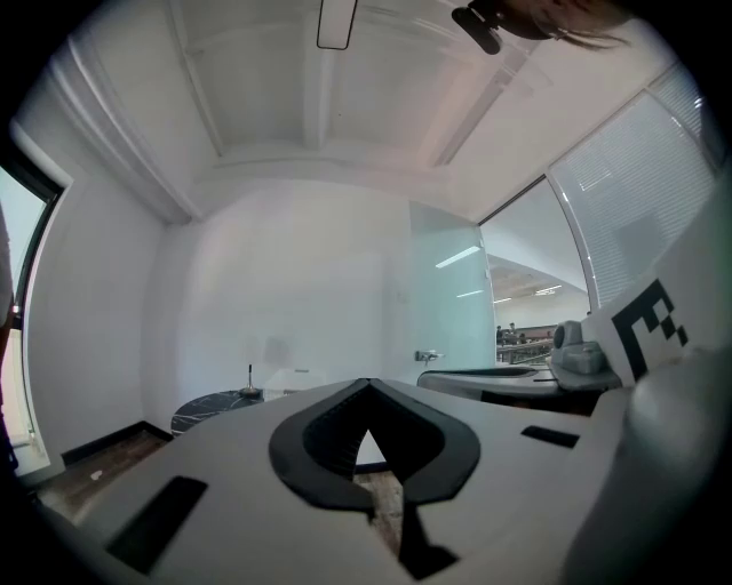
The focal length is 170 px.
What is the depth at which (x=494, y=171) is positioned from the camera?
4.936ft

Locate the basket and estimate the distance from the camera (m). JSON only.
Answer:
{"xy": [296, 378], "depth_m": 0.858}

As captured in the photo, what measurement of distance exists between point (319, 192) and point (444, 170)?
1.807m

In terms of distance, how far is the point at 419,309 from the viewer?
48.90 inches

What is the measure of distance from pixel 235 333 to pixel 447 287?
1655 millimetres

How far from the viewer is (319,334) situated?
1157 mm

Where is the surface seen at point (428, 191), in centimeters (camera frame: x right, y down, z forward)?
(74.9, -123.4, 185.8)

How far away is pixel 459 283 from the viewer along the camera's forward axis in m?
1.362

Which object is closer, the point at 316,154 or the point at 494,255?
the point at 316,154

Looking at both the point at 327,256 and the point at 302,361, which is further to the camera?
the point at 327,256

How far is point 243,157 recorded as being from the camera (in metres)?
1.442

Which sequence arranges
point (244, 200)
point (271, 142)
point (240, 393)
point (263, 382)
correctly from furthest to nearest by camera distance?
point (271, 142) > point (244, 200) > point (263, 382) > point (240, 393)

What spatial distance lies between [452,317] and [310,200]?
153.6cm

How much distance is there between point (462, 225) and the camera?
151.3 cm

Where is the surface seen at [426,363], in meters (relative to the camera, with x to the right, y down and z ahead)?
(0.427, 0.515, 1.154)

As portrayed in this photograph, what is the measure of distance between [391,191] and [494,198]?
118.0 centimetres

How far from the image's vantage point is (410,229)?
1.353 m

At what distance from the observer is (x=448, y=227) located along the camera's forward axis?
145.8cm
